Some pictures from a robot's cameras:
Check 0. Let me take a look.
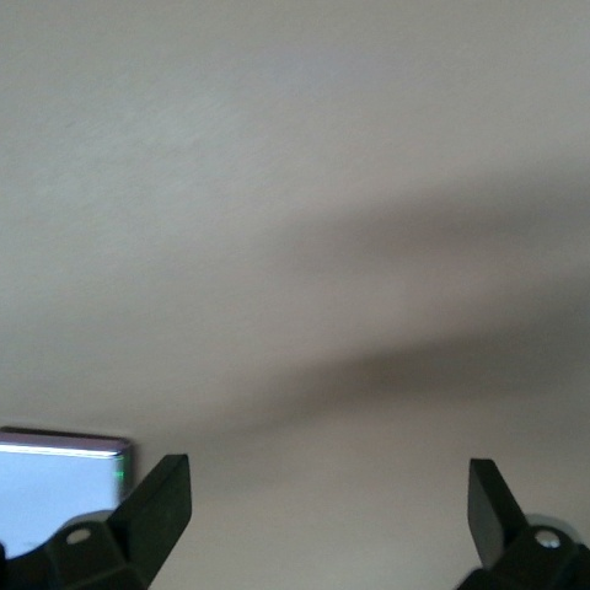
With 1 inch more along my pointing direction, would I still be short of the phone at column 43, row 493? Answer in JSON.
{"estimate": true}
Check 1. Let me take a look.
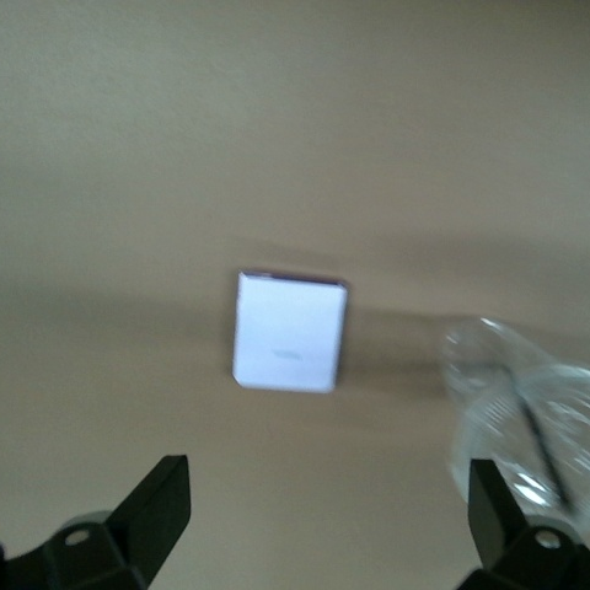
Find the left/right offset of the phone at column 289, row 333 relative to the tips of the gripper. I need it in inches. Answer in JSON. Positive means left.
{"left_in": 1.7}
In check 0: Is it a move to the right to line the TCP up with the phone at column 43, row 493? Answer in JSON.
{"estimate": false}
